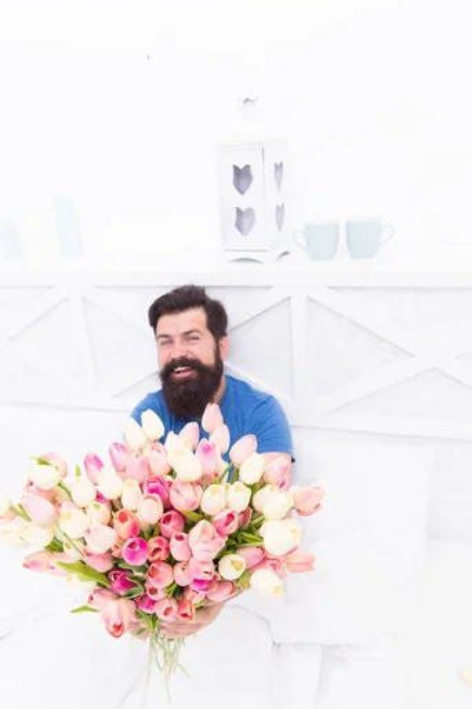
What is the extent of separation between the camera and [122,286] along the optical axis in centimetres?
177

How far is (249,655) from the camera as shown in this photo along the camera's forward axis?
123 centimetres

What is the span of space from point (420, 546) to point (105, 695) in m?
0.95

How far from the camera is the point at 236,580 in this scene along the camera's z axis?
962 millimetres

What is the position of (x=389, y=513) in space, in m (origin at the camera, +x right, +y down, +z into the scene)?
(0.46, 0.47, 1.60)

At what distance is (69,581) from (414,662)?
94 centimetres

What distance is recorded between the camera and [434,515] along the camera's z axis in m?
1.79

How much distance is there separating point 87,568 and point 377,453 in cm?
101

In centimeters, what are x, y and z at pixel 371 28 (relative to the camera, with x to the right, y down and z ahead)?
(38, -92, 152)

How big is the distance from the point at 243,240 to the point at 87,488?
0.98m

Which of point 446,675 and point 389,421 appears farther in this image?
point 389,421

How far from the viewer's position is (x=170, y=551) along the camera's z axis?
89 centimetres

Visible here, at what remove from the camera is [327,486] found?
1634 mm

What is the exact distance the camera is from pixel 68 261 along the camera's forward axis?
189cm

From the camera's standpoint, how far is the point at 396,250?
5.44 ft

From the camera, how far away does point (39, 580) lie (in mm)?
1646

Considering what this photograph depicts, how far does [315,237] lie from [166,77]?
0.73 meters

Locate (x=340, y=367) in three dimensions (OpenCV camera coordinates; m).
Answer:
(0.33, 0.04, 1.68)

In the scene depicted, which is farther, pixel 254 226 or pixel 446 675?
pixel 254 226

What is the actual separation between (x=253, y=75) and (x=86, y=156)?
25.4 inches
